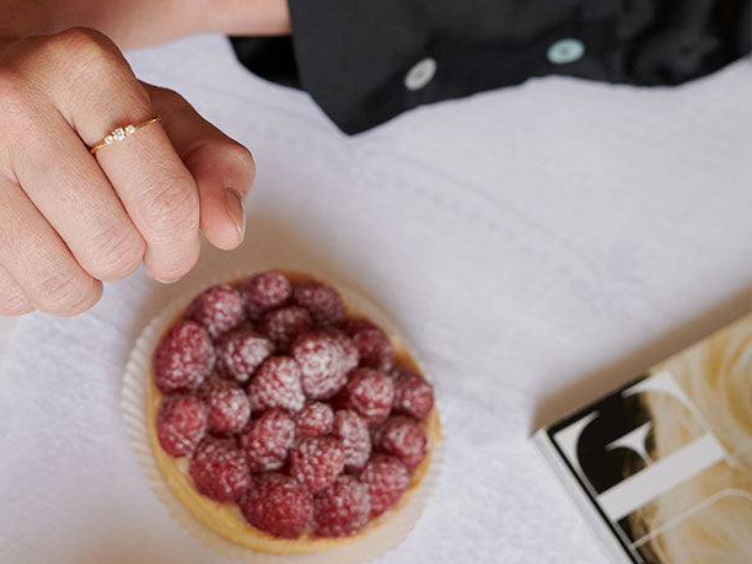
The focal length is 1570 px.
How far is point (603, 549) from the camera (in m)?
0.522
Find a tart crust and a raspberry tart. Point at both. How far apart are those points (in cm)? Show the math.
Tart crust: pixel (230, 511), depth: about 49.8 cm
Raspberry tart: pixel (289, 419), depth: about 49.9 cm
Difference in the image plane: about 3.4 cm
Depth difference = 49.9 - 49.8 = 0.1 cm
Straight-line distance = sqrt(difference in the image plane^2 + depth difference^2) = sqrt(3.4^2 + 0.1^2) = 3.4 cm
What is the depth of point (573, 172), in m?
0.598
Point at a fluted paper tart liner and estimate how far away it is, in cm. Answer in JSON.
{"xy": [227, 516], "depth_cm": 49.7}
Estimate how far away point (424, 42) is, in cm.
58.6
